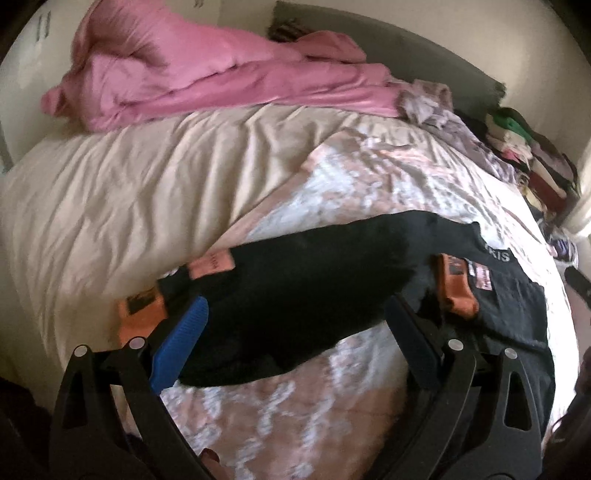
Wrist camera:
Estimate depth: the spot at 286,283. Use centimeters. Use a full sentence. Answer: Measured from the camera, the spot at 286,283 is 20.6 cm away.
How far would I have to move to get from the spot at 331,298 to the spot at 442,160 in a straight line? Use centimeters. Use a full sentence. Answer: A straight line from the spot at 331,298 to the spot at 442,160 would be 64.2 cm long.
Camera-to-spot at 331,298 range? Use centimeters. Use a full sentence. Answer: The spot at 331,298 sits 19.9 cm from the camera.
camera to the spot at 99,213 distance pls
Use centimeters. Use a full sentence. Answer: The distance between the camera and the spot at 99,213 comes out to 23.4 cm.
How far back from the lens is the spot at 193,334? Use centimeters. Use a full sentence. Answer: The spot at 193,334 lies at roughly 9.2 cm from the camera.
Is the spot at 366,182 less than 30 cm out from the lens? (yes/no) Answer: No.
